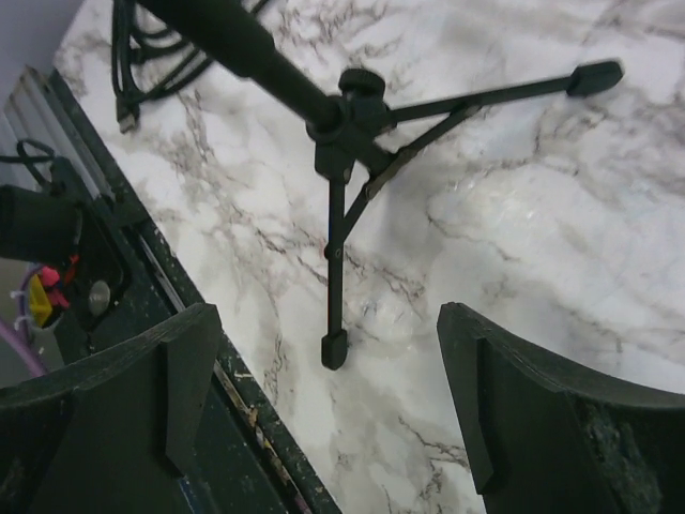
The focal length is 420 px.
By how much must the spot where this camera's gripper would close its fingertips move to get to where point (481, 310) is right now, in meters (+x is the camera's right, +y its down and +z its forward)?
(0.072, 0.005, 0.055)

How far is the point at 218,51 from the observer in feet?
0.42

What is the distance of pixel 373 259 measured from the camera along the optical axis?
0.24 metres

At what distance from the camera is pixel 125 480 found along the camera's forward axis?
0.282 feet

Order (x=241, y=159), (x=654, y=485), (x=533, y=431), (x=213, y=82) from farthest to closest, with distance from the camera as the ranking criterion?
(x=213, y=82) > (x=241, y=159) > (x=533, y=431) > (x=654, y=485)

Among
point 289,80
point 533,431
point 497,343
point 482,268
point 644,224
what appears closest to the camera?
point 533,431

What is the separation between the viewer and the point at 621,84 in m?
0.19

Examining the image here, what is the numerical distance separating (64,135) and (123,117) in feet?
0.41

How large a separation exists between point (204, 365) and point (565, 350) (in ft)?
0.49

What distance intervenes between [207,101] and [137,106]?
9.1 centimetres

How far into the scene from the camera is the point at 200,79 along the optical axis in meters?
0.34

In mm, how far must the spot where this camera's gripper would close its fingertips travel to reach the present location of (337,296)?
68

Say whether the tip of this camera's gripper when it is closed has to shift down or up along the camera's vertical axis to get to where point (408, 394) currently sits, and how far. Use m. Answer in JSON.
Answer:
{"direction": "down", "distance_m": 0.050}

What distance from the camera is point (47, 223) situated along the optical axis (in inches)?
13.91

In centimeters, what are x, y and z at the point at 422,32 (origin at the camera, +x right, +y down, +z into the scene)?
(4.5, -13.4, 24.6)

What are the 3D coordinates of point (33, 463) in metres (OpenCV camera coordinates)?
(-0.046, 0.030, 0.061)

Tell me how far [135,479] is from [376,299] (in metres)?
0.16

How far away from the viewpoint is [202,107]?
338mm

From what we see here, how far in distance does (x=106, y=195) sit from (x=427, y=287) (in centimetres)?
32.9

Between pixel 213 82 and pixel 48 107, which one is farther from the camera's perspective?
pixel 48 107

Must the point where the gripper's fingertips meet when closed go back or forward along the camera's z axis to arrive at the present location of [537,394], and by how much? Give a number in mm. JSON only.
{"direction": "back", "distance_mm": 71}

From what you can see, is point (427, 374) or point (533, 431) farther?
point (427, 374)

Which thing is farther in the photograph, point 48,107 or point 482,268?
point 48,107

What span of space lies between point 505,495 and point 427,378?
0.12 metres

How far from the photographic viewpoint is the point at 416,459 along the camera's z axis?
0.681 feet

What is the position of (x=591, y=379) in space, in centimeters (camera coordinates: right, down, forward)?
(4.7, 2.3, 7.9)

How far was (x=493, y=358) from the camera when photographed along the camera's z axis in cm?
10.0
